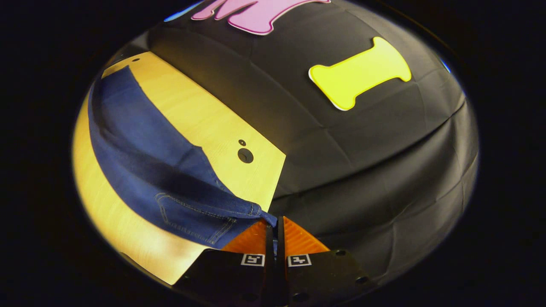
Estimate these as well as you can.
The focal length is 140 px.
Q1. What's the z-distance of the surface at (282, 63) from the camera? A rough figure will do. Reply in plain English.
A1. About 26 cm from the camera.

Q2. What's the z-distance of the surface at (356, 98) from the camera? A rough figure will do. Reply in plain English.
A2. About 27 cm from the camera.

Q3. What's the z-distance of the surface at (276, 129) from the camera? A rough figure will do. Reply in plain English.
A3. About 43 cm from the camera.

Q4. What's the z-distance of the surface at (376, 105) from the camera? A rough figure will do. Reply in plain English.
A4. About 26 cm from the camera.

